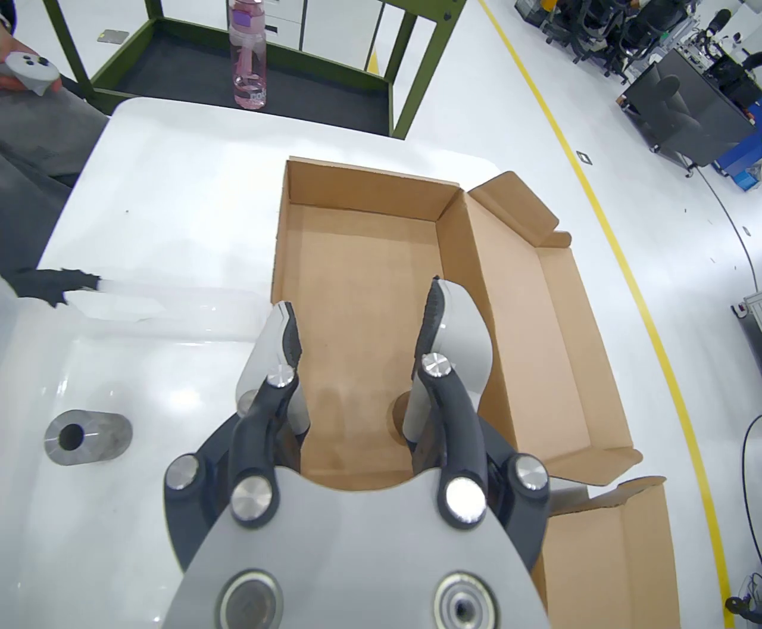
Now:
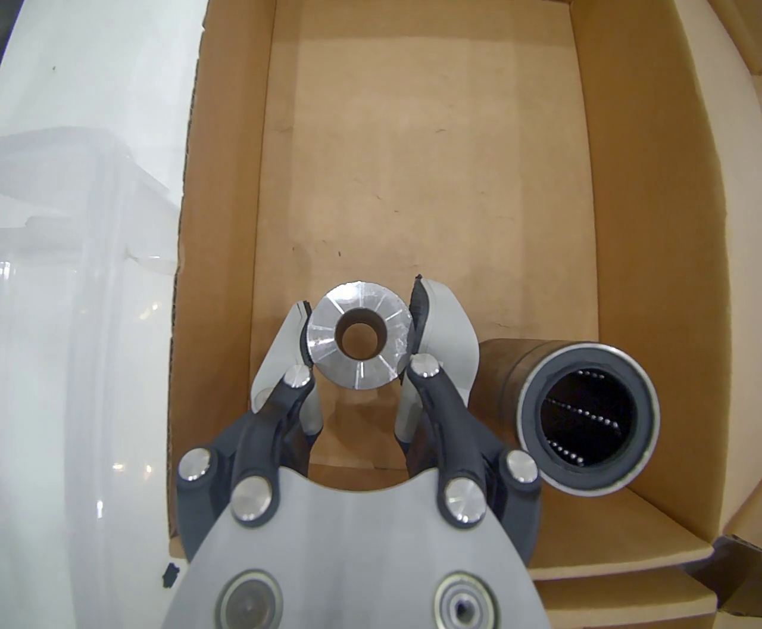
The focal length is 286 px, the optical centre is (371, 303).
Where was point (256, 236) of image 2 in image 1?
hidden
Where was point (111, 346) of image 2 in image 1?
[165, 406]
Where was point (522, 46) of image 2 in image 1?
[413, 244]
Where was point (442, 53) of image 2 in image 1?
[375, 245]
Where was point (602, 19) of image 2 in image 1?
[448, 236]
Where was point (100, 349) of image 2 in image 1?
[155, 408]
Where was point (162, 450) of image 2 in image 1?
hidden
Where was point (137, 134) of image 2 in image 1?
[196, 269]
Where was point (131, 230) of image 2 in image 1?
[190, 328]
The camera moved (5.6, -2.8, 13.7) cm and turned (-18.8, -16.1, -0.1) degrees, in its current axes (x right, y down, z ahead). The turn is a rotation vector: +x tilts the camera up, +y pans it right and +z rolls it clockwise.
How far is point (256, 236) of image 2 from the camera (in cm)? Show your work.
In image 1: hidden, so can't triangulate
Estimated depth ≈ 17.0 cm
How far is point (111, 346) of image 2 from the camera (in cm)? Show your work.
In image 1: (165, 406)
Lens distortion: too large to triangulate
Estimated depth ≈ 17.2 cm
